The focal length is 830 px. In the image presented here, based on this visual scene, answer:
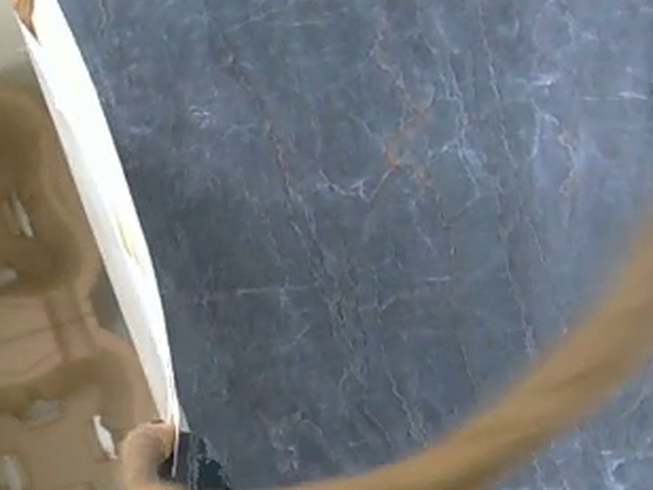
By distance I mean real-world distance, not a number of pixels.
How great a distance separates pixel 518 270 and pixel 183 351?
16.2 centimetres

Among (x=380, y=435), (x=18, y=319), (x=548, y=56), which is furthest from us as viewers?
(x=548, y=56)

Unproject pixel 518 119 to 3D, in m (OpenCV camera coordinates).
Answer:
(0.088, -0.057, 0.420)

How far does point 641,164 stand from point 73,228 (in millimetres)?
267

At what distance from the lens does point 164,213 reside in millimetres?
391

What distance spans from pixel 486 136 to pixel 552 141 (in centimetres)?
3.1

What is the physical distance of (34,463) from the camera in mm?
336

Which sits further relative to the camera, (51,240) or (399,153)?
(399,153)

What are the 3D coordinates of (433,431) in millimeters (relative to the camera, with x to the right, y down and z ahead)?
(50, 88, 396)

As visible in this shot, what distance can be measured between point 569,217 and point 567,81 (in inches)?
2.53

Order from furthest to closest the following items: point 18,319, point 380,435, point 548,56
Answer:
point 548,56 > point 380,435 > point 18,319

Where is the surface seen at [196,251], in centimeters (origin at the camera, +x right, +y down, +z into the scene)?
(-6.2, 0.3, 39.1)

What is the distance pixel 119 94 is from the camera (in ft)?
1.30

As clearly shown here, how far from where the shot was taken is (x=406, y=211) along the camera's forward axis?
0.41m

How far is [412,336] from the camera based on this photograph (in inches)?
15.75

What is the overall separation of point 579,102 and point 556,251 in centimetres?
7.1

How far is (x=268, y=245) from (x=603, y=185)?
0.526ft

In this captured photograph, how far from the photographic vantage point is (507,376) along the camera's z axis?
404mm

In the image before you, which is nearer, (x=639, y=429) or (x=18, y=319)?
(x=18, y=319)

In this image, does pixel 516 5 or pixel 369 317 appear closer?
pixel 369 317

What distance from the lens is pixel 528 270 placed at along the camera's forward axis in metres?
0.41

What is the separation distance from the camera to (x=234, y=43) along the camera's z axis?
406 mm

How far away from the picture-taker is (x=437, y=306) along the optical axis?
1.324 ft
